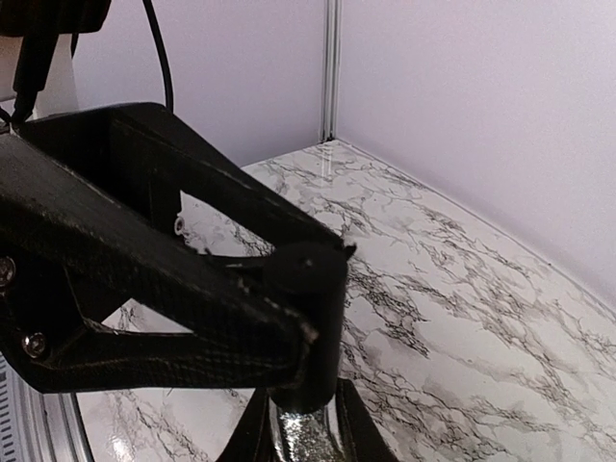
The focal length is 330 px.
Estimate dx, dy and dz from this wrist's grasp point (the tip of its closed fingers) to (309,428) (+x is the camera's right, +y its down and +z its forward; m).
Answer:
(0.001, -0.007, -0.028)

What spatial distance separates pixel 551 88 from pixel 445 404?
1.637ft

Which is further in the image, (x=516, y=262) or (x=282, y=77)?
(x=282, y=77)

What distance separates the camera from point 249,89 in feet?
2.350

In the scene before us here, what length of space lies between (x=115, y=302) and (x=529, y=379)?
1.443 feet

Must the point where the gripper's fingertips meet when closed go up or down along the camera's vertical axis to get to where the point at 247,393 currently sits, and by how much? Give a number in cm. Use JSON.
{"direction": "down", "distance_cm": 12.4}

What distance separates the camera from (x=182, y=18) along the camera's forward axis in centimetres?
53.8

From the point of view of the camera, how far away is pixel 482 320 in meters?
0.395

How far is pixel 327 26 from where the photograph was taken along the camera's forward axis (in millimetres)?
737

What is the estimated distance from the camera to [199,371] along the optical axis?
5.7 cm

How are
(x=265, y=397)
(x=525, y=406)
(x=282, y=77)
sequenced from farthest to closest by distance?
(x=282, y=77) > (x=525, y=406) > (x=265, y=397)

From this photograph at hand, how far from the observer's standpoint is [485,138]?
543mm

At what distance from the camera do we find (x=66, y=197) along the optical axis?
4.8 centimetres

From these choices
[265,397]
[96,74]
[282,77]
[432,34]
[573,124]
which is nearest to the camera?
[265,397]

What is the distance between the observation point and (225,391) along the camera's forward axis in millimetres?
324

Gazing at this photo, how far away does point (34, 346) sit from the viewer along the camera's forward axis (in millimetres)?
61

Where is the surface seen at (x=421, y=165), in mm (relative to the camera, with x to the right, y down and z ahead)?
(270, -141, 699)

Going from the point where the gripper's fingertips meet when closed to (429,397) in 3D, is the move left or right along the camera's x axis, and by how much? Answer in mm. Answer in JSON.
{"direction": "right", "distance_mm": 142}

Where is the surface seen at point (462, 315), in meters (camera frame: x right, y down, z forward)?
(0.220, 0.118, 0.404)

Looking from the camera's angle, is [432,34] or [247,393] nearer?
[247,393]

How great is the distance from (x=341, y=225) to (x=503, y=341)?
0.318 m

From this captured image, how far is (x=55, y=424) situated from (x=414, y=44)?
86.1cm

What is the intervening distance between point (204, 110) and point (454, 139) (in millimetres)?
529

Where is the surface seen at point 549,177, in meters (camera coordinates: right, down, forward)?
(0.432, -0.088, 0.460)

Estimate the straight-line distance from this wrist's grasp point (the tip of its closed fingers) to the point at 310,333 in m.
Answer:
0.054

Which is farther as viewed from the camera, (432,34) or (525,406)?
(432,34)

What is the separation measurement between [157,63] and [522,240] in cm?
78.2
